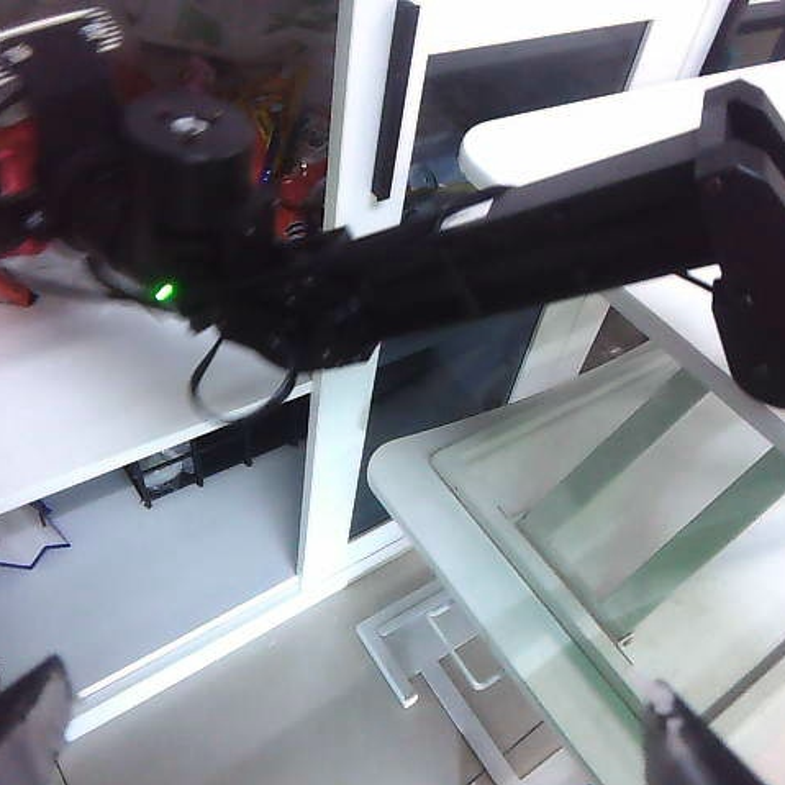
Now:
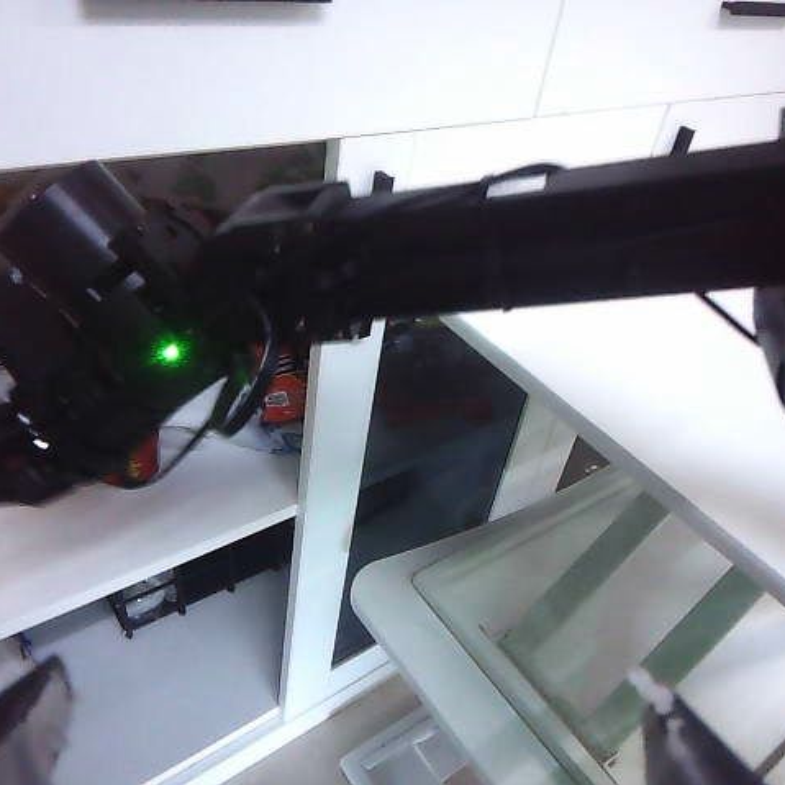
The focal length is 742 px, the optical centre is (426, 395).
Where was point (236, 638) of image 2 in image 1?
[254, 510]
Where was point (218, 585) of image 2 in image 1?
[235, 459]
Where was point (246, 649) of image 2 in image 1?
[264, 521]
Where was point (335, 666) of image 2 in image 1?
[352, 539]
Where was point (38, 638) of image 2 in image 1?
[57, 506]
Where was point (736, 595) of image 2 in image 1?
[771, 480]
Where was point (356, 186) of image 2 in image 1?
[374, 16]
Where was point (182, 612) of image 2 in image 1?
[200, 483]
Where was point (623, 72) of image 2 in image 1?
out of view
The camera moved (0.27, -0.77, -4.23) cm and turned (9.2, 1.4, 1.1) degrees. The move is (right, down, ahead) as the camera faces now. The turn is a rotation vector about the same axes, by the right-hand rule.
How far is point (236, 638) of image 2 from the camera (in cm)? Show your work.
Match in image 1: (254, 510)
Lens distortion: small
Corrected for the turn = (254, 510) rotated by (-9.2, -1.4, -1.1) degrees = (231, 641)
Parallax in x = 231 - 236 = -5 px, too small to triangulate
Depth by eye ≈ 109.7 cm
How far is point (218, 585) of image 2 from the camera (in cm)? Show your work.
Match in image 1: (235, 459)
Lens distortion: small
Corrected for the turn = (235, 459) rotated by (-9.2, -1.4, -1.1) degrees = (212, 587)
Parallax in x = 212 - 218 = -6 px, too small to triangulate
Depth by eye ≈ 114.4 cm
